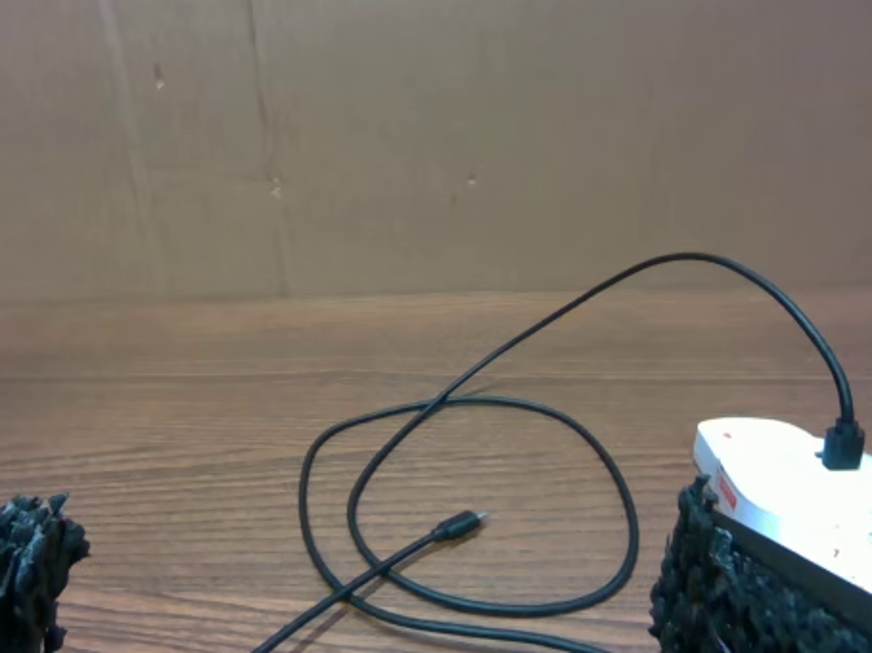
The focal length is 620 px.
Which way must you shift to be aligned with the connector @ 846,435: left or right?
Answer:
right
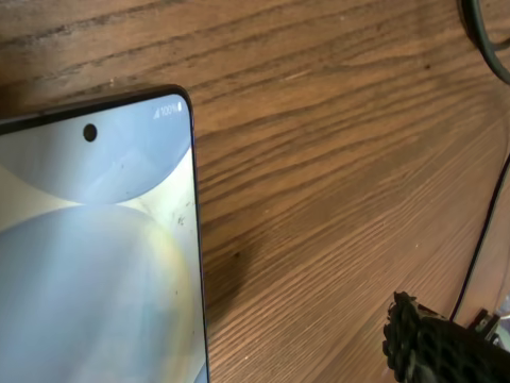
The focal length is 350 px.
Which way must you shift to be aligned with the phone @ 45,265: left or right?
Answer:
left
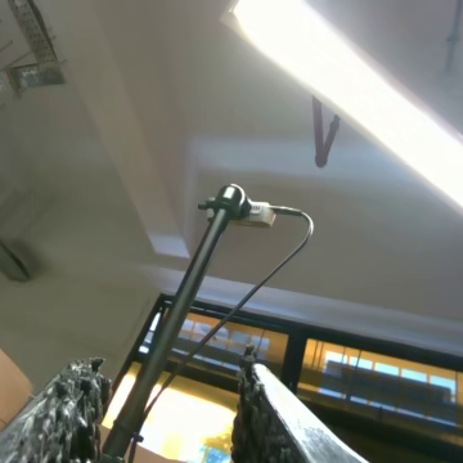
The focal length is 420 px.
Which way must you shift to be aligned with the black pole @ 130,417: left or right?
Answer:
left
